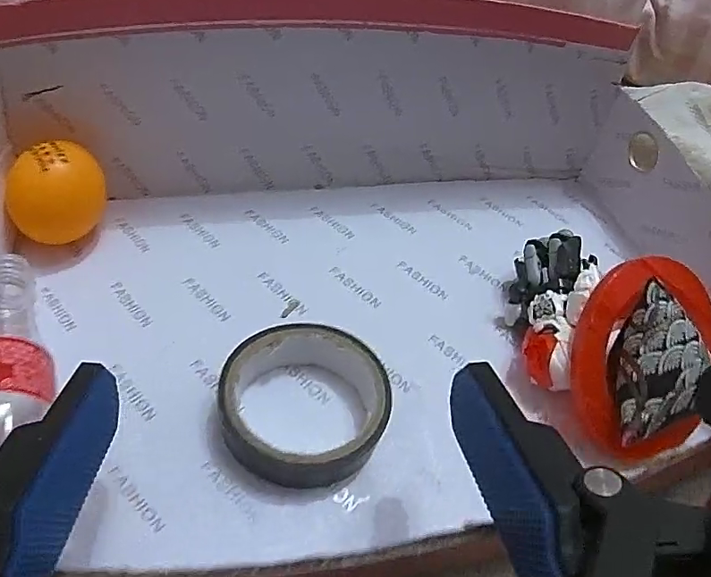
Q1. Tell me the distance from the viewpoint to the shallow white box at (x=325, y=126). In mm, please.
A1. 215 mm

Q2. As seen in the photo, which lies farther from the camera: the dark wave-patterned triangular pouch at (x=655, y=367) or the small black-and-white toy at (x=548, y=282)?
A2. the small black-and-white toy

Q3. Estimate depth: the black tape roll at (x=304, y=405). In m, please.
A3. 0.166 m

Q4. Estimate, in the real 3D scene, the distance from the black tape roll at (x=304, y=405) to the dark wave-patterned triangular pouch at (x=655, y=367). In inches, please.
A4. 4.3 in

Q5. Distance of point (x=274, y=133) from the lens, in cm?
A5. 21.1 cm

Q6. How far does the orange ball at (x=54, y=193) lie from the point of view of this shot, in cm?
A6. 16.9 cm

